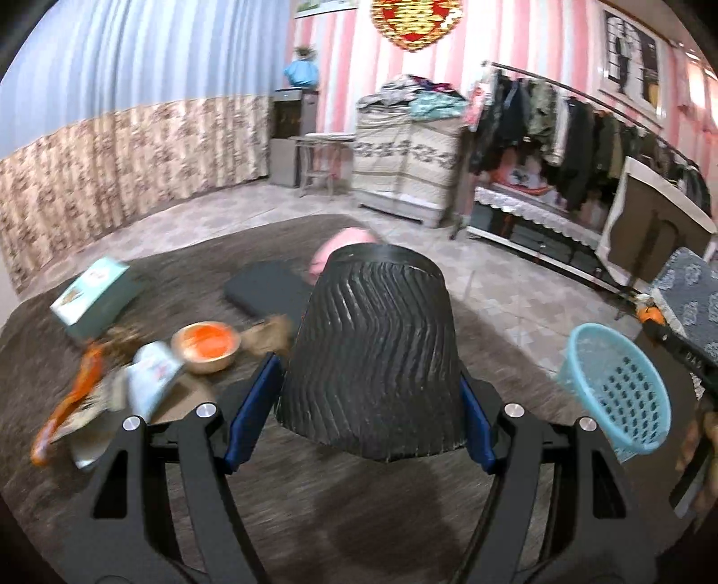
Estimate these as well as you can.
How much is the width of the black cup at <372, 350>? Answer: Approx. 0.063 m.
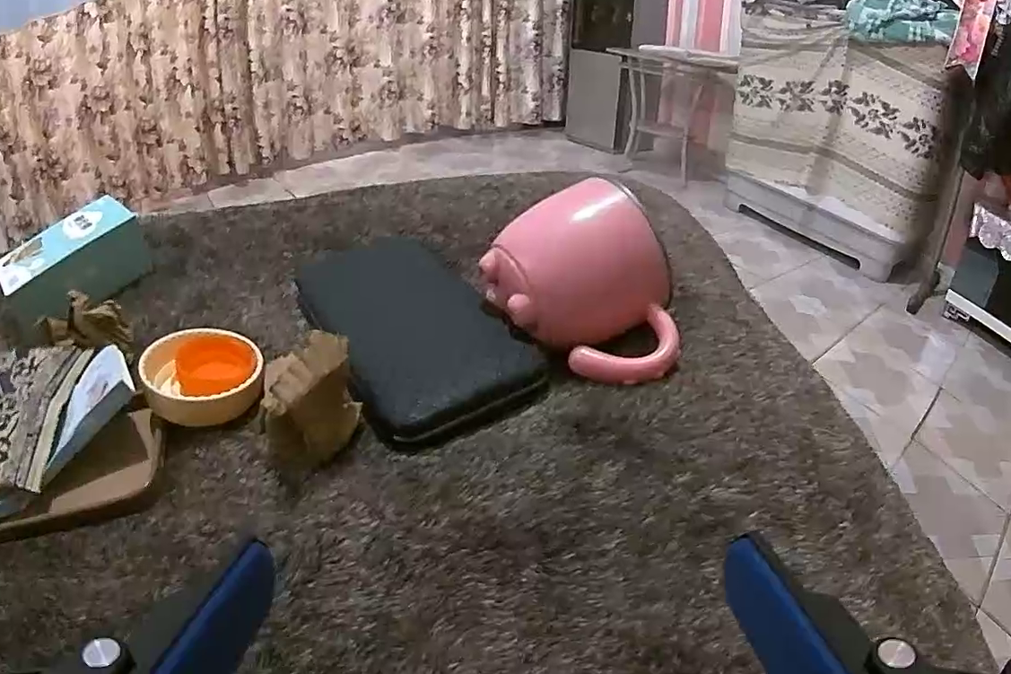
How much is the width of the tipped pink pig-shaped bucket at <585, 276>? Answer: Approx. 0.075 m.
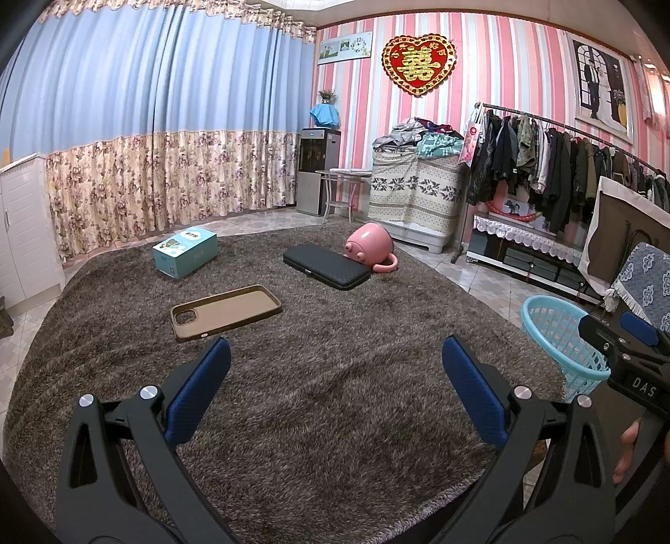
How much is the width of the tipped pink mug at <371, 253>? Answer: Approx. 0.099 m.
